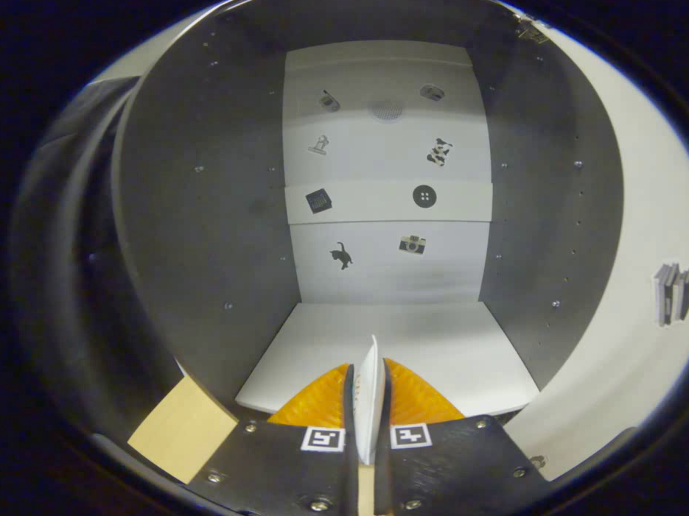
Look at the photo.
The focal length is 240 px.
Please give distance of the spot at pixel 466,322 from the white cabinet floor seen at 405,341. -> Roughly 10.5 cm.
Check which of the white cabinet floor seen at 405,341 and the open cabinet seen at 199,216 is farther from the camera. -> The white cabinet floor.
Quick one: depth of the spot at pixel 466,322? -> Roughly 32.1 cm.
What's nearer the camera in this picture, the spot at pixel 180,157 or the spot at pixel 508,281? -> The spot at pixel 180,157.
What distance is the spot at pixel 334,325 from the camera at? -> Roughly 35.1 cm.
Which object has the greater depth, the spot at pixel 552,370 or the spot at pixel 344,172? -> The spot at pixel 344,172.
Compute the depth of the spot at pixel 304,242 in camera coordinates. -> Roughly 41.0 cm.
